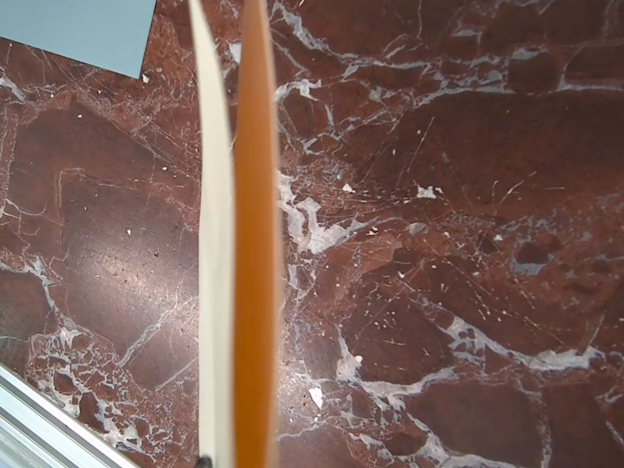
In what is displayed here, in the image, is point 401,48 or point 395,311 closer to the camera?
point 401,48

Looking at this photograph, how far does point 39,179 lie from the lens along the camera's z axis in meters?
0.302

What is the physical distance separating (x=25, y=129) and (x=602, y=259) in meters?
0.431

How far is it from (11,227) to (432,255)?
1.150 ft

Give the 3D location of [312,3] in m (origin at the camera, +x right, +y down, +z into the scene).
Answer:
(-0.003, -0.146, 0.282)

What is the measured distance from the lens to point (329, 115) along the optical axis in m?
0.291

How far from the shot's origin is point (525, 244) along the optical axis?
0.298 meters

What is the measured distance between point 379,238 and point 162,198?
16.7 cm

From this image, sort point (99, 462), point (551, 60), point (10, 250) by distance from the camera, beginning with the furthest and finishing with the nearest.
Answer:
1. point (99, 462)
2. point (10, 250)
3. point (551, 60)

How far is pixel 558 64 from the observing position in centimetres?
28.5

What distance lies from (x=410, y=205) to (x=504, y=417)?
0.153m

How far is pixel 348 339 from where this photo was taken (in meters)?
0.310

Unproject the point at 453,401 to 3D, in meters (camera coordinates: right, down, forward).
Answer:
(0.095, 0.112, 0.313)

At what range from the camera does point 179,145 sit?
0.295 meters

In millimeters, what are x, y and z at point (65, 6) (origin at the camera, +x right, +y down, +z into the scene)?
(-196, -170, 284)

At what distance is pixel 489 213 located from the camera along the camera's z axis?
11.67 inches

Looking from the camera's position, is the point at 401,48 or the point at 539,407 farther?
the point at 539,407

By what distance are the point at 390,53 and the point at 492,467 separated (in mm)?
279

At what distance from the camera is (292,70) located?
287 millimetres

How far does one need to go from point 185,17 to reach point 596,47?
0.845 feet

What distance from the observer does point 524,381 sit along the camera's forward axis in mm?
310

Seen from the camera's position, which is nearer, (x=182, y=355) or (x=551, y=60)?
(x=551, y=60)

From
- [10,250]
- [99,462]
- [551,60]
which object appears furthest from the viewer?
[99,462]
